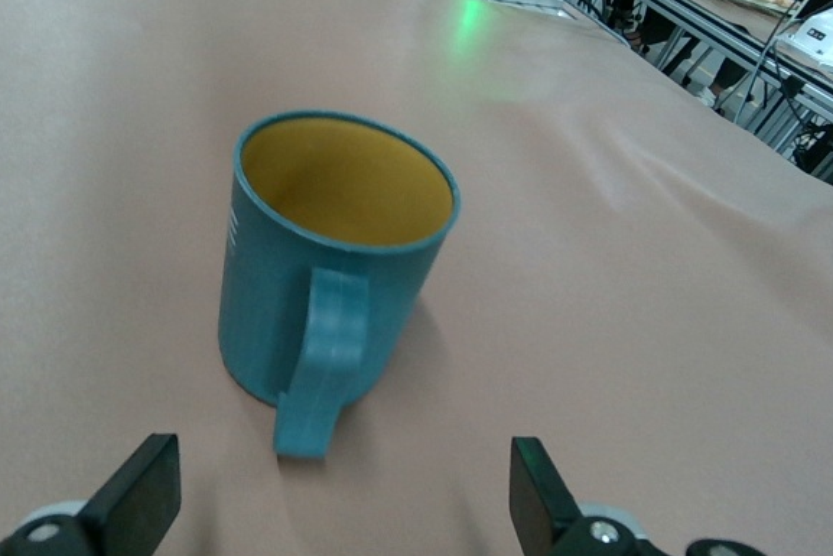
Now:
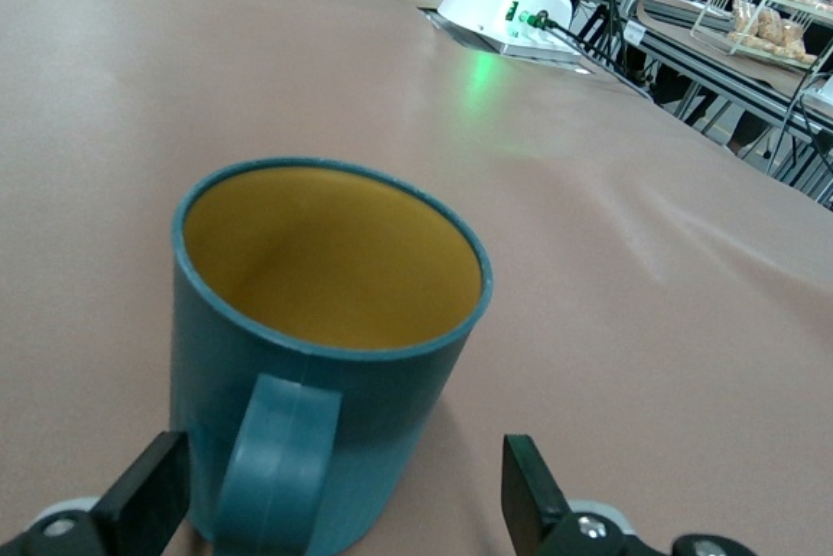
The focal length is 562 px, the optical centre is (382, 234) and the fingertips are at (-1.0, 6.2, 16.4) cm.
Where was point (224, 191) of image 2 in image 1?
[264, 136]
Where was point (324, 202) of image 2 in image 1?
[338, 145]
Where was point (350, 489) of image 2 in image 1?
[368, 346]
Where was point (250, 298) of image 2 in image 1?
[288, 214]
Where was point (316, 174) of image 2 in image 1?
[332, 123]
